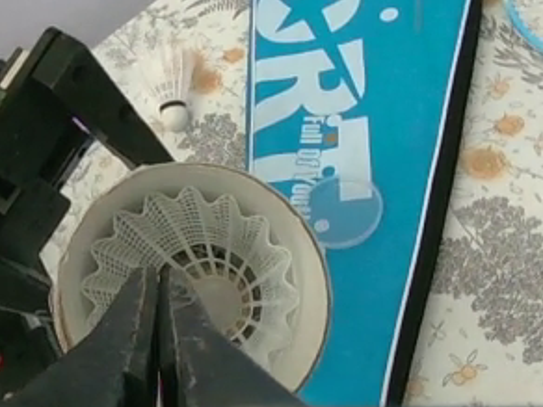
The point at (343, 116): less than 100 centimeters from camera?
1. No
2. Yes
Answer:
2.
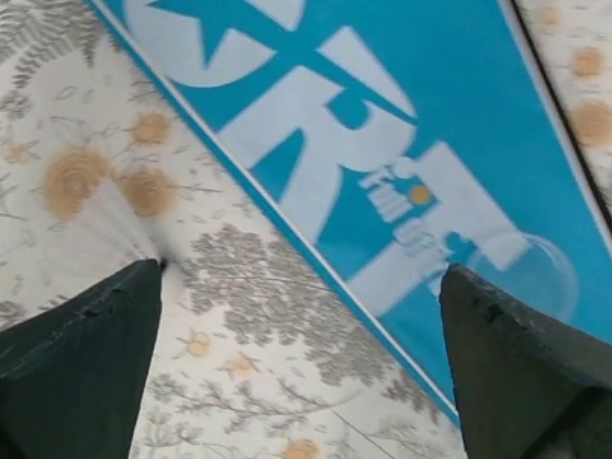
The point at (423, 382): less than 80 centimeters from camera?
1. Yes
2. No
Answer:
1.
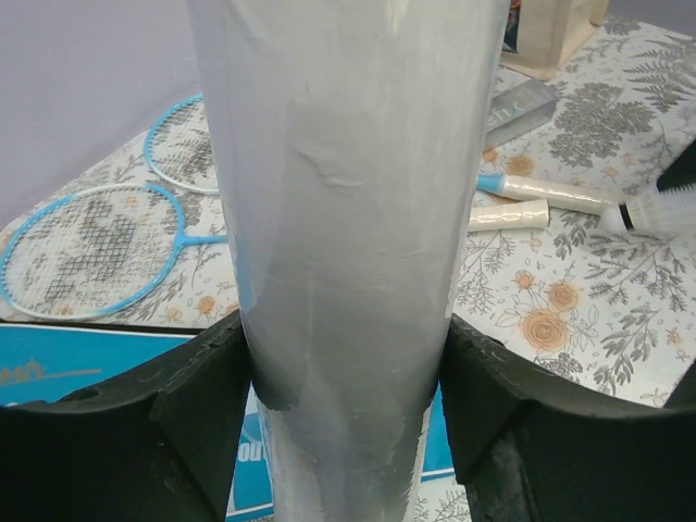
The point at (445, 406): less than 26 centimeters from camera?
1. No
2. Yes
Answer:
2.
